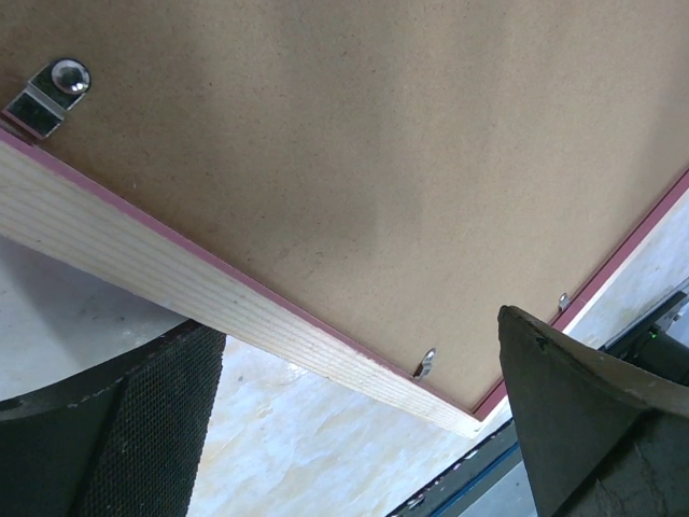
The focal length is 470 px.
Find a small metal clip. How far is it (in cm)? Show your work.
Location: (57, 86)
Opposite edges: (20, 130), (80, 62)
Size in pixels = sqrt((80 - 20)**2 + (130 - 62)**2) = 91 px
Physical size ~ 1.7 cm
Depth = focal length * physical size / size in pixels = 470 * 1.7 / 91 = 8.8 cm
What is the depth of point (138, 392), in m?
0.091
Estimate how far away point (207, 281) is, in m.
0.126
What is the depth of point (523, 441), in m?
0.124
